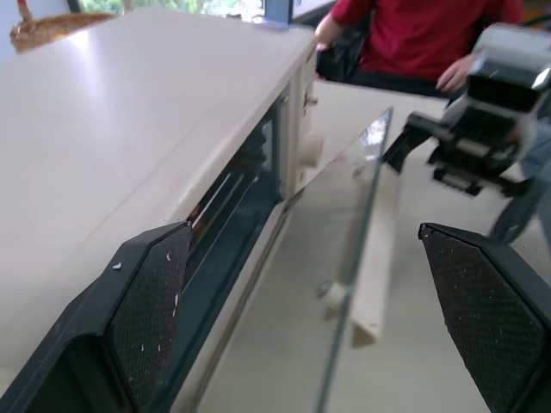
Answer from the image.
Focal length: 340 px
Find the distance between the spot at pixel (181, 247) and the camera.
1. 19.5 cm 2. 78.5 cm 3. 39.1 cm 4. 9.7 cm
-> 4. 9.7 cm
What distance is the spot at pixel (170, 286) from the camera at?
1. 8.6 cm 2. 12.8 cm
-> 1. 8.6 cm
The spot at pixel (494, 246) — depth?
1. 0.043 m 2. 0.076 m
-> 2. 0.076 m
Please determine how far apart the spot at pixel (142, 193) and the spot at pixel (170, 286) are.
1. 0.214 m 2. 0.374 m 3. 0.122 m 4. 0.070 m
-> 4. 0.070 m
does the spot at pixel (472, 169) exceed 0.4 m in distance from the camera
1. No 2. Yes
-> 1. No
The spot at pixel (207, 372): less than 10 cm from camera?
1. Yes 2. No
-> 2. No
